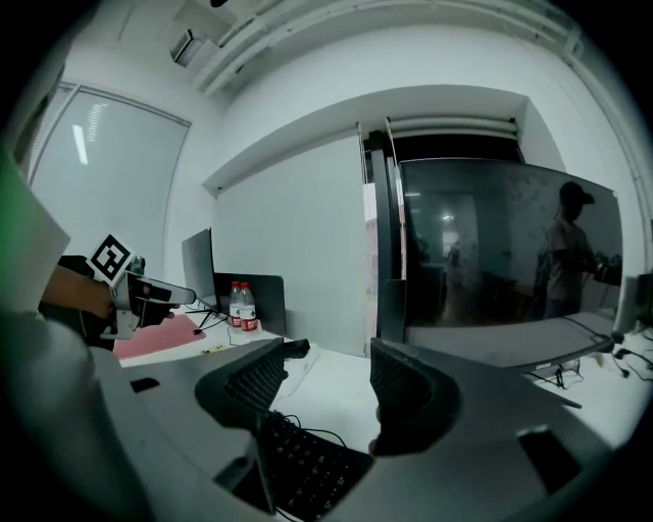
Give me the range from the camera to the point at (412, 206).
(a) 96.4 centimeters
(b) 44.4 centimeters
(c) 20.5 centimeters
c
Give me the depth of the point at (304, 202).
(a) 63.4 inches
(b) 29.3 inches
b
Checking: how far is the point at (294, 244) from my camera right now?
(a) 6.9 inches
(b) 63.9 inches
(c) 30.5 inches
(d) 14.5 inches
c
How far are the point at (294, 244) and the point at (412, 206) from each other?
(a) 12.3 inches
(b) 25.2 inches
b
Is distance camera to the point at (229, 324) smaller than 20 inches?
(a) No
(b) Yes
a
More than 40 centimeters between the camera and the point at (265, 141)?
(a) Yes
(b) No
a
